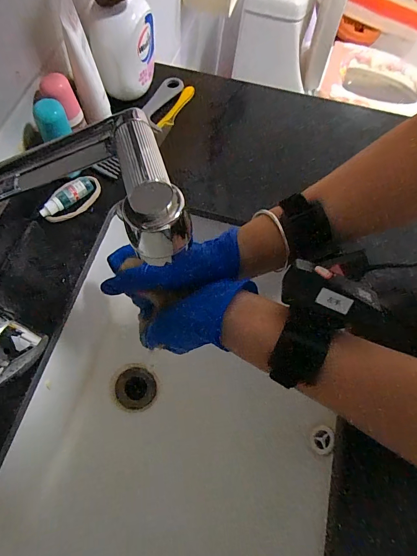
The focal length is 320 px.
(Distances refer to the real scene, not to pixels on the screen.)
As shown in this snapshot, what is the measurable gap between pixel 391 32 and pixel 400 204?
1.59 meters

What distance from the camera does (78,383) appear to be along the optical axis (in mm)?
430

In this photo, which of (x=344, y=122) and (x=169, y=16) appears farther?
(x=169, y=16)

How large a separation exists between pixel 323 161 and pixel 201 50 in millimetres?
1000

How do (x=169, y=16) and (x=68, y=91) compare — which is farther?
(x=169, y=16)

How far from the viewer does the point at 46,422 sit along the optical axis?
0.39 meters

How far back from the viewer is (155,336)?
32.7cm

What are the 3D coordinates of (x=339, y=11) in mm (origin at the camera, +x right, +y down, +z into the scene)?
(367, -771, 1046)

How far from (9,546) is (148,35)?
0.61m

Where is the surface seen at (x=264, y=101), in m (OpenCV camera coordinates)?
(0.080, -0.269, 0.531)

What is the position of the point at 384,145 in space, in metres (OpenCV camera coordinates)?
(0.150, -0.114, 0.310)

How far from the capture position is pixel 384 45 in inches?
59.75

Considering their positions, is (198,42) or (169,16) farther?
(198,42)

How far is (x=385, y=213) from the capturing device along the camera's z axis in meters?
0.33

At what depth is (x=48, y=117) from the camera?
340 millimetres

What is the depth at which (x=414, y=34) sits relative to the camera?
1.51 meters

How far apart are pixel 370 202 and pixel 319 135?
25.4 centimetres

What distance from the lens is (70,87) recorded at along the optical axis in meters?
0.36

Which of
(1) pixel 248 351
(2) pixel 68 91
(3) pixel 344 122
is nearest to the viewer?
(1) pixel 248 351

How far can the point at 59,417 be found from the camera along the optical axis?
0.40 m

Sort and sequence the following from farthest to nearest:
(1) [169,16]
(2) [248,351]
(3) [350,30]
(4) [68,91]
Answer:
1. (3) [350,30]
2. (1) [169,16]
3. (4) [68,91]
4. (2) [248,351]

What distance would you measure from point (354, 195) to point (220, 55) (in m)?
1.28
